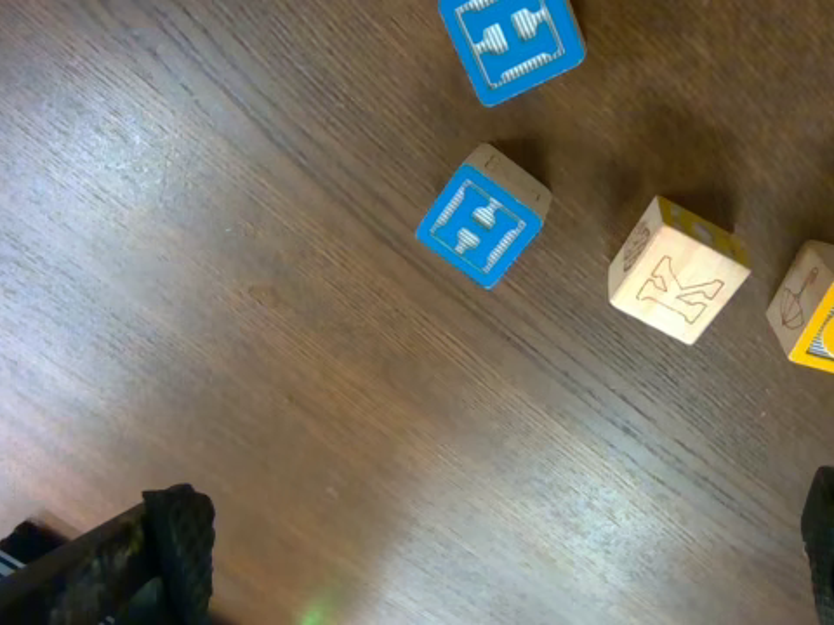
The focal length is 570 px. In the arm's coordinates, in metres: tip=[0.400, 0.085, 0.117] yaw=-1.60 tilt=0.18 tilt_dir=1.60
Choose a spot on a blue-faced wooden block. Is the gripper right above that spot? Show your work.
Blue-faced wooden block: at (483, 223)
Going straight down, the gripper lands at: (553, 254)
Error right in the picture ≈ -0.020 m
Error up in the picture ≈ 0.020 m
Picture right, in the arm's axes = (cos(yaw), sin(yaw)) = (cos(-1.60), sin(-1.60)) = (-0.029, -1.000)
Picture up, in the arm's axes = (-sin(yaw), cos(yaw)) = (1.000, -0.029)
Move = error right × picture right + error up × picture up = -0.020 × (-0.029, -1.000) + 0.020 × (1.000, -0.029) = (0.021, 0.019) m
New position = tip + move = (0.400, 0.085) + (0.021, 0.019) = (0.421, 0.104) m
Length of the move = √(0.021² + 0.019²) = 0.028 m
Lined up (within 0.02 m)? 0.028 ≥ 0.02, so no
